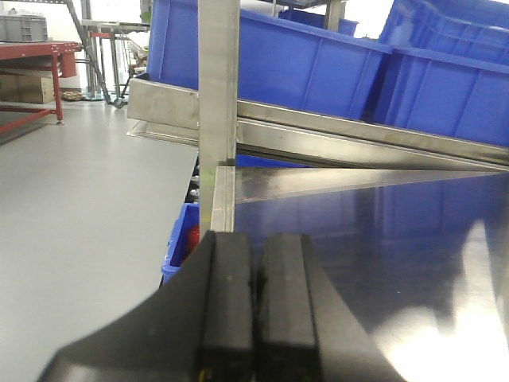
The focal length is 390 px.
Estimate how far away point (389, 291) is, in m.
0.347
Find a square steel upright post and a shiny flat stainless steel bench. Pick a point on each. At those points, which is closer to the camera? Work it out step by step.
Square steel upright post: pixel (219, 79), depth ≈ 60.7 cm
Shiny flat stainless steel bench: pixel (358, 239), depth ≈ 41.2 cm
Compare the depths: 41.2 < 60.7
Closer to the camera: shiny flat stainless steel bench
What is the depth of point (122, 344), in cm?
6.5
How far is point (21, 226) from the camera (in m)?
1.732
